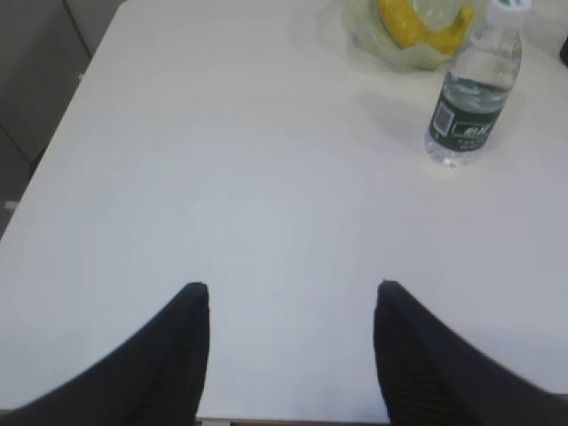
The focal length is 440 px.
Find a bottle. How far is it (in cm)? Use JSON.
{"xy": [480, 80], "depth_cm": 37.8}
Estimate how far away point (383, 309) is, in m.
0.108
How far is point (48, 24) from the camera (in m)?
1.327
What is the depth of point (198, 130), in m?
0.505
